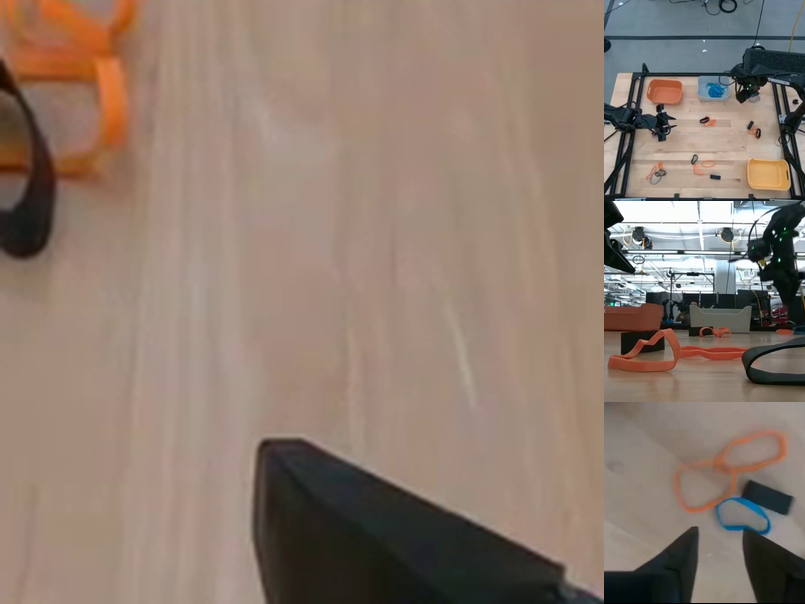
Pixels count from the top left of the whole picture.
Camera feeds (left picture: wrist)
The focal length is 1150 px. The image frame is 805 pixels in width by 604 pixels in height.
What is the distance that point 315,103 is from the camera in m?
0.305

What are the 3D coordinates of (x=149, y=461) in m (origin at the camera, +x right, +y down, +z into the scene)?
(-0.033, 0.035, 0.250)

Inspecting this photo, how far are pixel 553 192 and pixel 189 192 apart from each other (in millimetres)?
84

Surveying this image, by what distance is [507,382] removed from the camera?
26.3cm

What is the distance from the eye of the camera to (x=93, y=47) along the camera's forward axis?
0.303 meters

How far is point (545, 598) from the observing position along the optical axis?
0.079 m

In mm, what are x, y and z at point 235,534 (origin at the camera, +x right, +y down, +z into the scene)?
(-15, 48, 241)

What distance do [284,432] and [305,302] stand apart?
0.111 ft

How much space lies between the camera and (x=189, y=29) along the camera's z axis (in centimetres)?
31.9

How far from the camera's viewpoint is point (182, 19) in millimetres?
322

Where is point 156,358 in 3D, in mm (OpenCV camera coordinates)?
(-33, 13, 263)

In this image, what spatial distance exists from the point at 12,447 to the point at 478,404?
0.101 metres

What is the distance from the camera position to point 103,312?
0.269m

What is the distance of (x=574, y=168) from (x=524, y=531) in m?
0.094

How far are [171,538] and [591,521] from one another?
82mm

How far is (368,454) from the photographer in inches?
9.95

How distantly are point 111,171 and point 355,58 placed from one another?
0.071 meters

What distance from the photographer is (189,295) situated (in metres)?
0.272
